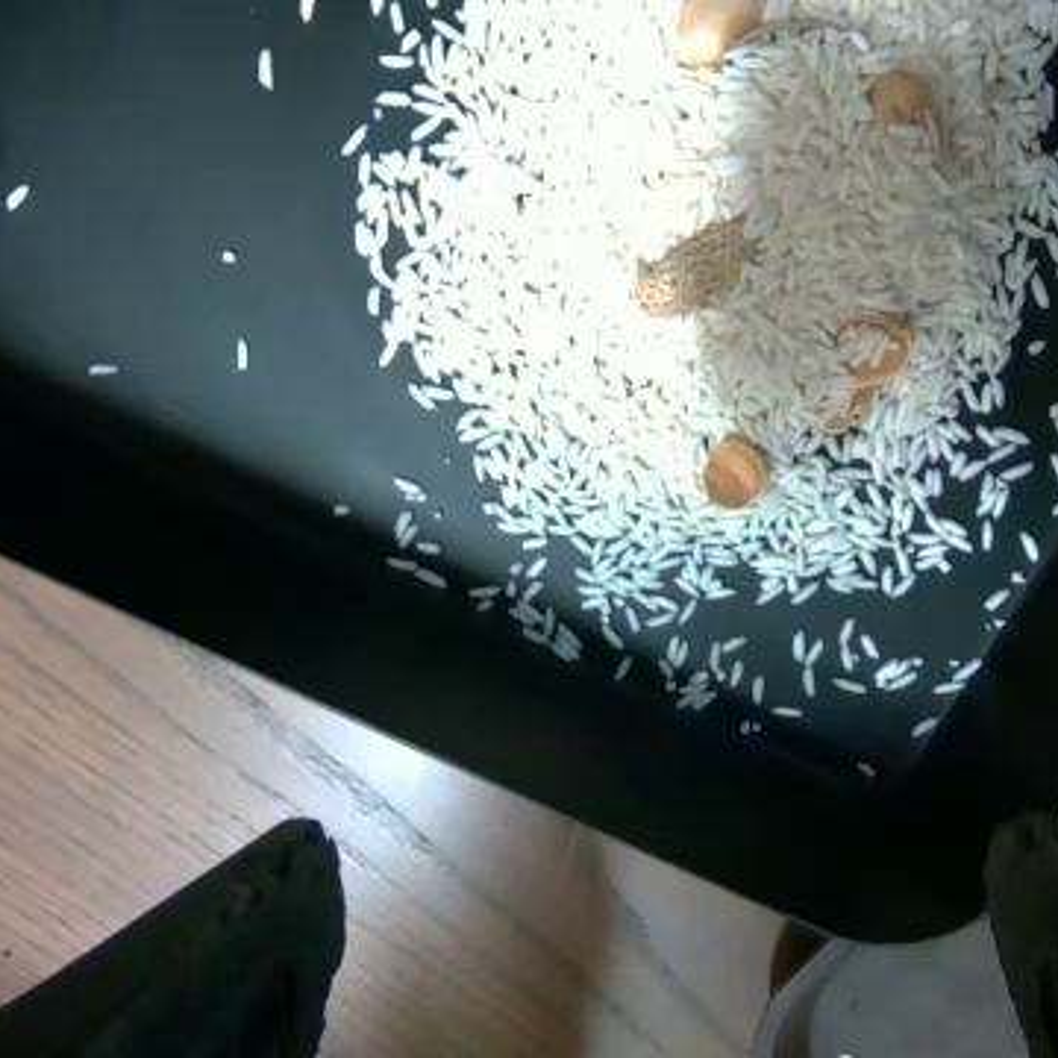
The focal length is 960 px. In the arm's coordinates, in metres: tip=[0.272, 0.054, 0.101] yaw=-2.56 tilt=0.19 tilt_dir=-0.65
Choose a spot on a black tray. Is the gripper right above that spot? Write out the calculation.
Black tray: at (60, 239)
Where the gripper would land: (686, 552)
Offset right in the picture: about -0.128 m
Offset up in the picture: about 0.062 m
Picture right, in the arm's axes = (cos(yaw), sin(yaw)) = (cos(-2.56), sin(-2.56)) = (-0.836, -0.549)
Picture up, in the arm's axes = (-sin(yaw), cos(yaw)) = (0.549, -0.836)
Move = offset right * picture right + offset up * picture up = -0.128 * (-0.836, -0.549) + 0.062 * (0.549, -0.836) = (0.141, 0.018) m
Target = tip + move = (0.272, 0.054) + (0.141, 0.018) = (0.413, 0.072) m
Distance to move = sqrt(0.141^2 + 0.018^2) = 0.142 m
Lined up (within 0.02 m)? 0.142 >= 0.02, so no
